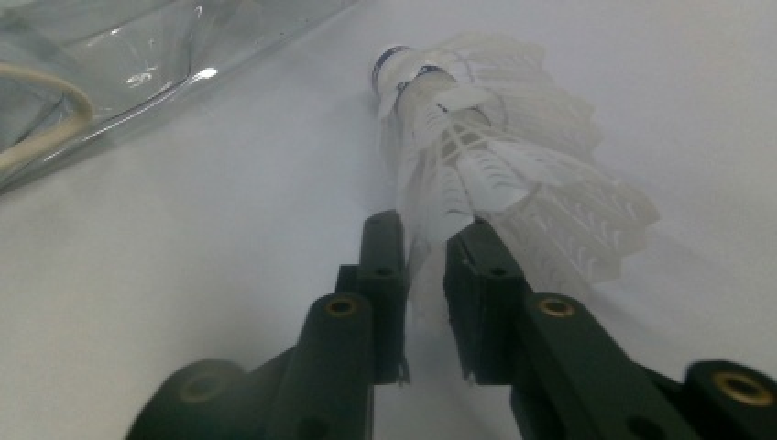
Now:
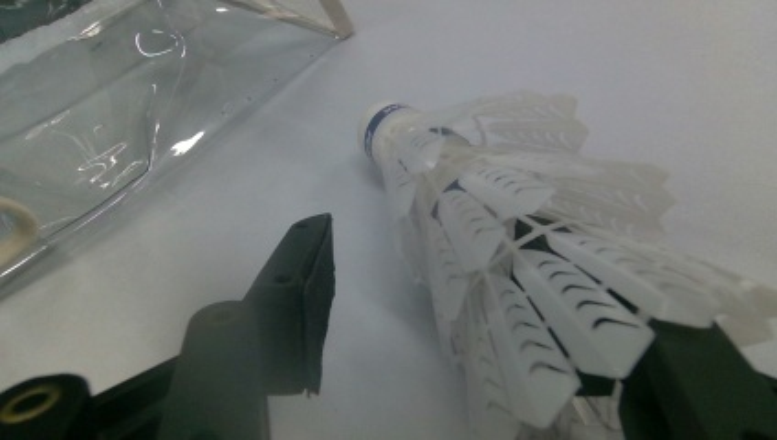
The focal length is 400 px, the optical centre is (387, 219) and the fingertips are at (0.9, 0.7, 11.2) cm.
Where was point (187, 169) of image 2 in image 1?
[219, 87]
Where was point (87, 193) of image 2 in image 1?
[134, 93]
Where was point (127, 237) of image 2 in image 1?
[163, 134]
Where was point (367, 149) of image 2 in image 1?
[373, 83]
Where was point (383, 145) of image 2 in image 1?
[386, 78]
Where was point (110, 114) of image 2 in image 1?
[161, 32]
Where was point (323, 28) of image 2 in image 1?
out of view
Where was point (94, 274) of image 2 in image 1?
[134, 159]
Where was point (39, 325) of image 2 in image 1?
[87, 192]
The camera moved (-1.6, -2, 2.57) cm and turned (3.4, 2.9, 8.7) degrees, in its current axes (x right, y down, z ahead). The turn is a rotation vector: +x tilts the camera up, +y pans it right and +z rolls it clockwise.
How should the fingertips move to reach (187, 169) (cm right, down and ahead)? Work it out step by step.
Match in image 1: (219, 87)
Lens distortion: small
With the camera's turn undone = (219, 87) rotated by (-3.4, -2.9, -8.7) degrees = (181, 138)
Shift in y = 138 - 169 = -31 px
Pixels from centre = 138 - 219 = -81 px
Depth = (focal length * move down - pixels from centre * move ahead) / shift = (400 * (-2) - (-81) * 2.57) / (-31) = (-800 - (-208.17)) / (-31) = -591.83 / (-31) = 19.1 cm
Right of the camera = (x - centre x) * depth / focal length = (187 - 387) * 19.1 / 400 = -9.6 cm
Down from the camera = (y - centre y) * depth / focal length = (169 - 219) * 19.1 / 400 = -2.4 cm
From the fingertips = (right, down, depth) - fingertips = (-9.6, -2.4, 19.1) - (0.9, 0.7, 11.2) = (-10.5, -3.1, 7.9) cm
Between the fingers? no
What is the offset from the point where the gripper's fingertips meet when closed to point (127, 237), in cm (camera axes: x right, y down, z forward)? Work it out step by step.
Match in image 1: (163, 134)
Lens distortion: small
With the camera's turn undone = (163, 134) rotated by (-3.4, -2.9, -8.7) degrees = (129, 193)
Shift in y = 193 - 237 = -44 px
Pixels from centre = 193 - 219 = -26 px
Depth = (focal length * move down - pixels from centre * move ahead) / shift = (400 * (-2) - (-26) * 2.57) / (-44) = (-800 - (-66.82)) / (-44) = -733.18 / (-44) = 16.7 cm
Right of the camera ≈ -11.0 cm
Down from the camera ≈ 0.8 cm
From the fingertips = (right, down, depth) - fingertips = (-11.0, 0.8, 16.7) - (0.9, 0.7, 11.2) = (-11.9, 0.1, 5.5) cm
Between the fingers? no
